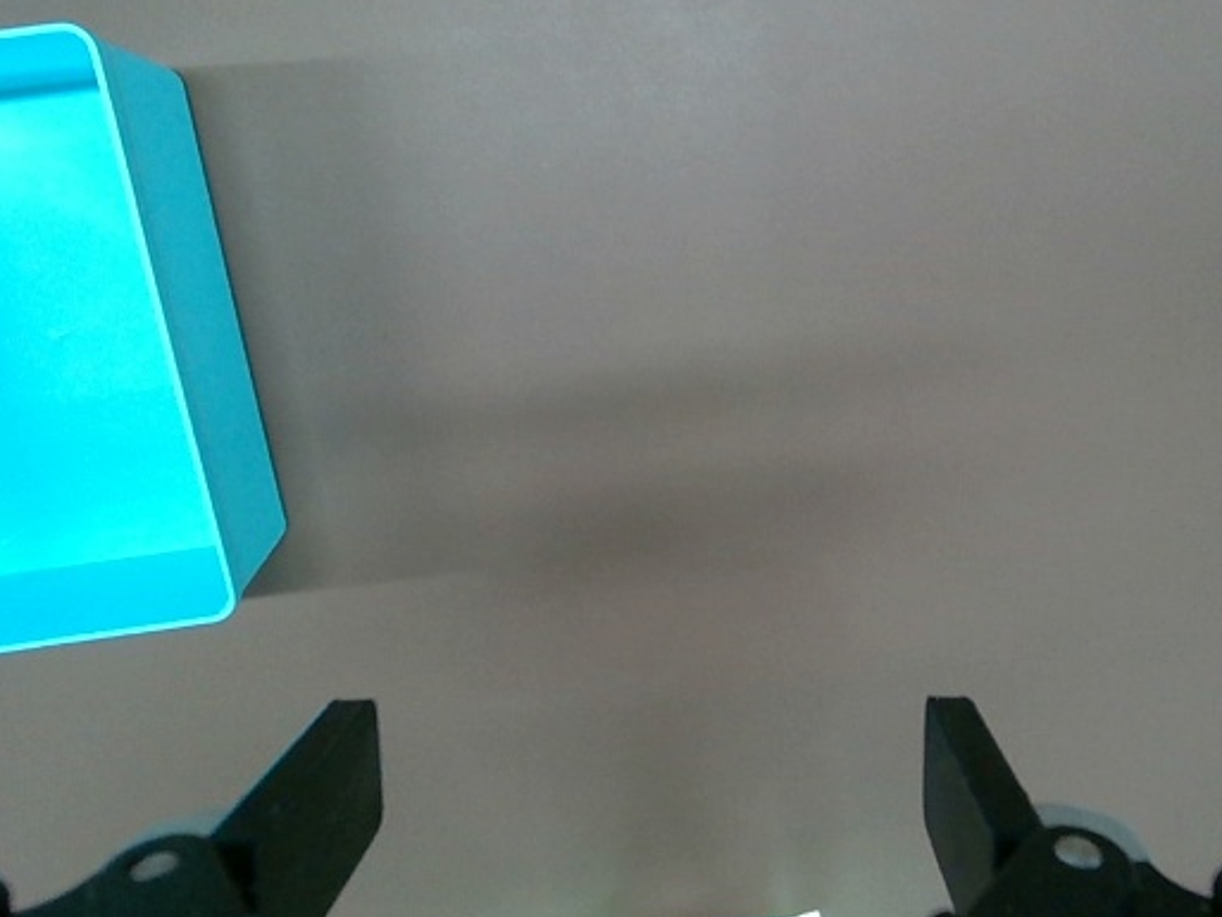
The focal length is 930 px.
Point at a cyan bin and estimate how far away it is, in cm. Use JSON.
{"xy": [213, 384], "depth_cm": 51.1}
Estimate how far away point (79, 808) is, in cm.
64.0
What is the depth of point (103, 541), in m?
0.594
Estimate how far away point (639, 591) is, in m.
0.627
